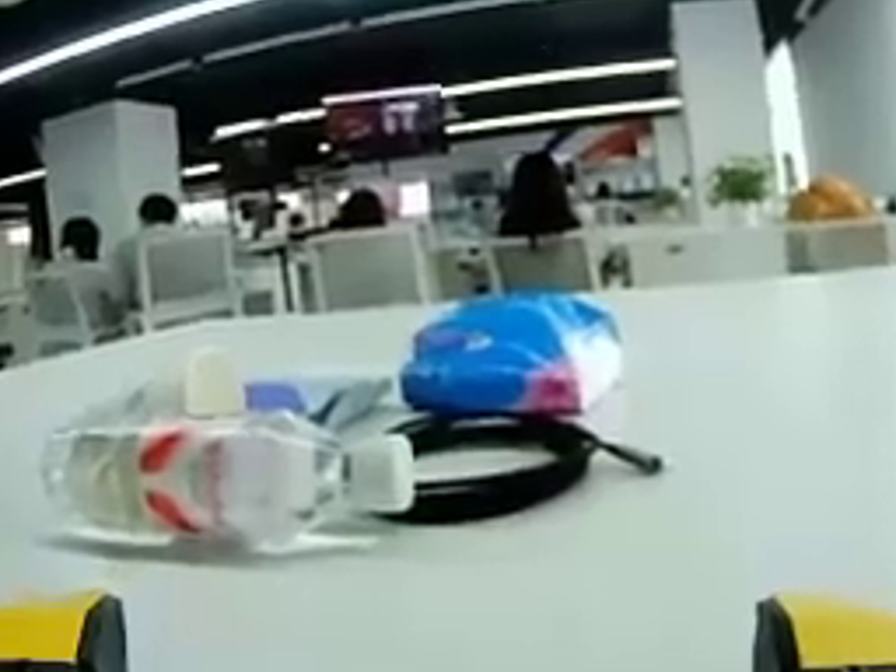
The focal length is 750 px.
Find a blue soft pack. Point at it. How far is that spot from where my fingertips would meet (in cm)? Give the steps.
Where the fingertips would meet: at (484, 581), depth ≈ 12.8 cm
Blue soft pack: at (540, 355), depth ≈ 48.7 cm
Ahead = object depth - fingertip depth = 48.7 - 12.8 = 35.9 cm
Right of the fingertips ≈ 6.7 cm
Down from the fingertips ≈ -0.4 cm
Straight-line distance = √(ahead² + right² + down²) = √(35.9² + 6.7² + (-0.4)²) = 36.5 cm
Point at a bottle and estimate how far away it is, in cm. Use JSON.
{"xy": [253, 477], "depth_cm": 30.0}
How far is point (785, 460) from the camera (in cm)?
33.3
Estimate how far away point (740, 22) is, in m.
4.814
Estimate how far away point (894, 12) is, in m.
3.257
